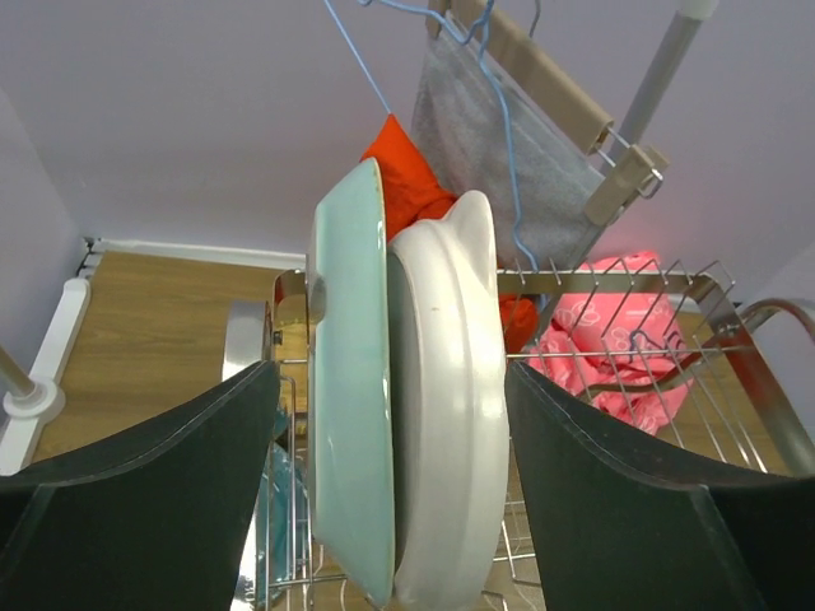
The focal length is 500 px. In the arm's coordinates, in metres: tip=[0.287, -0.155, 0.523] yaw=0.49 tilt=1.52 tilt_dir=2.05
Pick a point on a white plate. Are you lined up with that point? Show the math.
White plate: pixel (448, 406)
Where the gripper would land if lowered vertically: (364, 459)
Gap right in the picture ≈ 0.024 m
Gap up in the picture ≈ 0.002 m
Picture right, in the arm's axes = (cos(yaw), sin(yaw)) = (cos(0.49), sin(0.49)) = (0.882, 0.471)
Picture up, in the arm's axes = (-sin(yaw), cos(yaw)) = (-0.471, 0.882)
Move = gap right * picture right + gap up * picture up = 0.024 * (0.882, 0.471) + 0.002 * (-0.471, 0.882) = (0.020, 0.013) m
Goal = tip + move = (0.287, -0.155) + (0.020, 0.013) = (0.307, -0.142) m
Distance to move = sqrt(0.020^2 + 0.013^2) = 0.024 m
Lined up (within 0.02 m)? 0.024 >= 0.02, so no
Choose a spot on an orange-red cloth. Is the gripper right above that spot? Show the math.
Orange-red cloth: pixel (414, 194)
Where the gripper would land if lowered vertically: (364, 459)
Gap right in the picture ≈ 0.042 m
Gap up in the picture ≈ 0.300 m
Picture right, in the arm's axes = (cos(yaw), sin(yaw)) = (cos(0.49), sin(0.49)) = (0.882, 0.471)
Picture up, in the arm's axes = (-sin(yaw), cos(yaw)) = (-0.471, 0.882)
Move = gap right * picture right + gap up * picture up = 0.042 * (0.882, 0.471) + 0.300 * (-0.471, 0.882) = (-0.104, 0.284) m
Goal = tip + move = (0.287, -0.155) + (-0.104, 0.284) = (0.183, 0.129) m
Distance to move = sqrt((-0.104)^2 + 0.284^2) = 0.302 m
Lined up (within 0.02 m)? 0.302 >= 0.02, so no
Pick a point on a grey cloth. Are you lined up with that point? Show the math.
Grey cloth: pixel (456, 130)
Where the gripper would land if lowered vertically: (364, 459)
Gap right in the picture ≈ 0.072 m
Gap up in the picture ≈ 0.331 m
Picture right, in the arm's axes = (cos(yaw), sin(yaw)) = (cos(0.49), sin(0.49)) = (0.882, 0.471)
Picture up, in the arm's axes = (-sin(yaw), cos(yaw)) = (-0.471, 0.882)
Move = gap right * picture right + gap up * picture up = 0.072 * (0.882, 0.471) + 0.331 * (-0.471, 0.882) = (-0.092, 0.326) m
Goal = tip + move = (0.287, -0.155) + (-0.092, 0.326) = (0.195, 0.171) m
Distance to move = sqrt((-0.092)^2 + 0.326^2) = 0.339 m
Lined up (within 0.02 m)? 0.339 >= 0.02, so no
